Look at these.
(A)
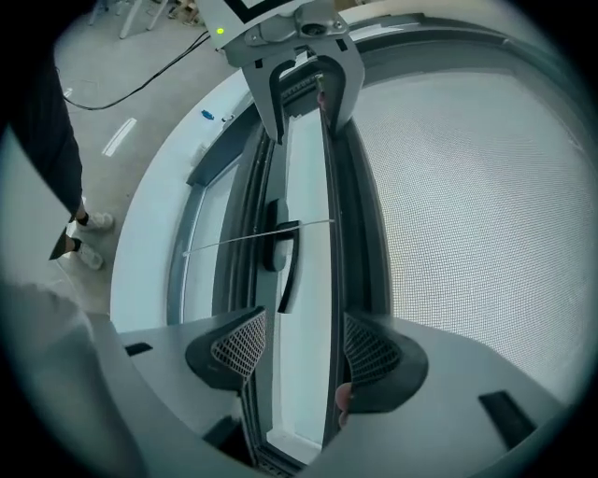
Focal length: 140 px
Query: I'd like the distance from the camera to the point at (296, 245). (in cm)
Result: It's roughly 18.8 centimeters from the lens.
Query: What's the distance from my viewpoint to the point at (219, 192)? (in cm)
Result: Close to 61.7 centimeters.
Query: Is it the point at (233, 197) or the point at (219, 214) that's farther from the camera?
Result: The point at (219, 214) is further away.
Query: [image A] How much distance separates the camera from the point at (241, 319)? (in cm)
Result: I'd estimate 7.2 centimeters.
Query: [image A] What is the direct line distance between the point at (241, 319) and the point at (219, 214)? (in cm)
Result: It comes to 61.0 centimeters.
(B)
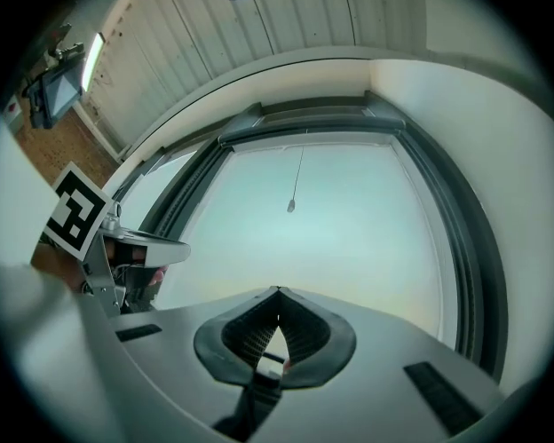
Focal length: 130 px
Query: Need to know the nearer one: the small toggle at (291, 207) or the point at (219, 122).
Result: Should be the small toggle at (291, 207).
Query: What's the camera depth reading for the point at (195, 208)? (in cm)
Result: About 48.0 centimeters from the camera.
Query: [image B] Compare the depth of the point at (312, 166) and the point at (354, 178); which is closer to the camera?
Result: The point at (354, 178).
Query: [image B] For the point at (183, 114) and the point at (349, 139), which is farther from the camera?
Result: It's the point at (183, 114).
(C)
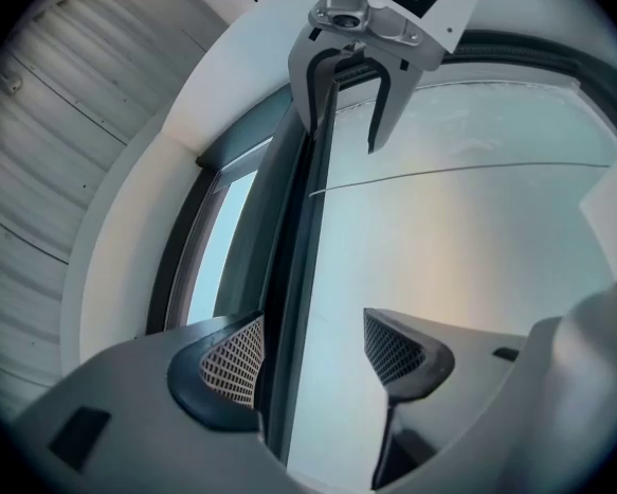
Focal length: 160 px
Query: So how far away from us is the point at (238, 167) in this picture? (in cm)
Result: Around 63.6 centimeters.
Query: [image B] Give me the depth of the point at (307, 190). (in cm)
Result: 39.4 centimeters from the camera.
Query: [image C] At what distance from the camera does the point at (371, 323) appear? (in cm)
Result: Roughly 8.8 centimeters from the viewpoint.
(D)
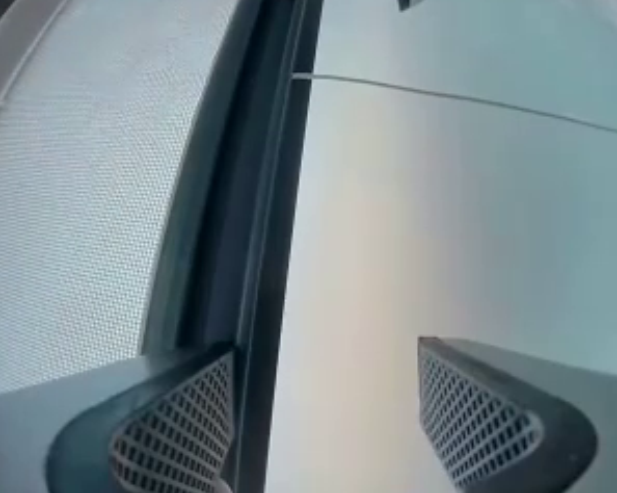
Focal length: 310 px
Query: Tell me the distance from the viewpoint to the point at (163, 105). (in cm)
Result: I'd say 21.0 centimeters.
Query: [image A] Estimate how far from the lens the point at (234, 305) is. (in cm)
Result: Roughly 15.3 centimeters.
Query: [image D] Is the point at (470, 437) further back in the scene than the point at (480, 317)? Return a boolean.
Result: false
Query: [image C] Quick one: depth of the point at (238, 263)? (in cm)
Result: Estimated at 14.2 centimeters.
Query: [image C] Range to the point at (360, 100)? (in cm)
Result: I'd estimate 29.8 centimeters.
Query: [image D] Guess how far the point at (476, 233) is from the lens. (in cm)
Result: It's roughly 18.4 centimeters from the lens.
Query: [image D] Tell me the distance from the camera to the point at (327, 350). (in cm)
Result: The point at (327, 350) sits about 17.1 centimeters away.
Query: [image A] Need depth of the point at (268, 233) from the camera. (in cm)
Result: 20.6 centimeters, roughly.
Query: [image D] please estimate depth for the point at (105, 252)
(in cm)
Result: The camera is 18.5 centimeters from the point at (105, 252).
